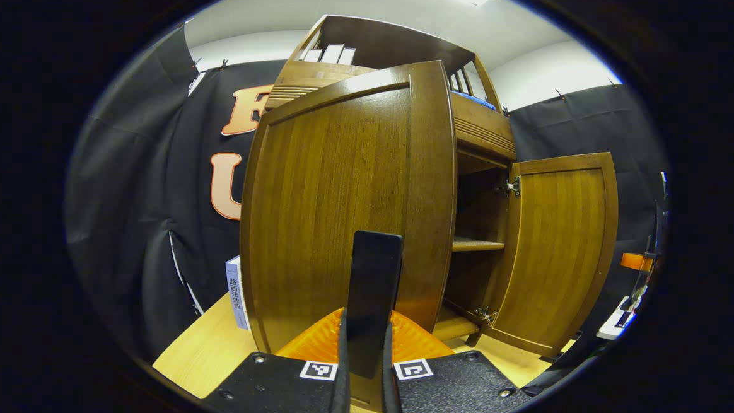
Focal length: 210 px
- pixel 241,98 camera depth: 28 in
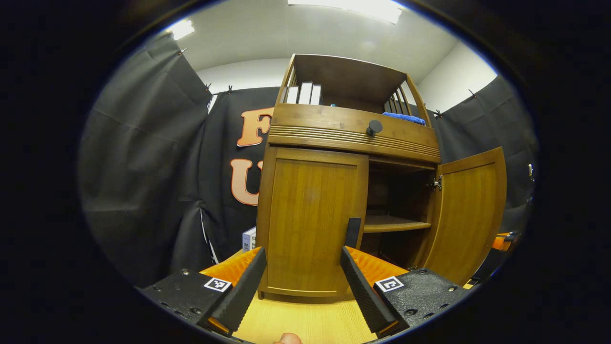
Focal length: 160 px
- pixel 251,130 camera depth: 37 in
